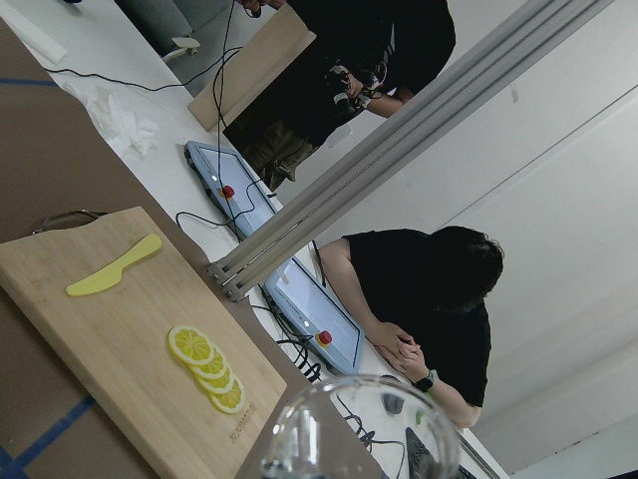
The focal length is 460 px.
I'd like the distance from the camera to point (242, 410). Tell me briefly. That's 55 centimetres.
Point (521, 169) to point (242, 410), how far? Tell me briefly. That's roughly 221 centimetres.
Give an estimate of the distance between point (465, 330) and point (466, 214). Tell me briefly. Around 124 centimetres, point to point.
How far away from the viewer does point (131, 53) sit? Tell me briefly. I'd estimate 123 centimetres.
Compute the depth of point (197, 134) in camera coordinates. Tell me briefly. Somewhere near 125 centimetres.
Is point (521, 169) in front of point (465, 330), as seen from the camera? no
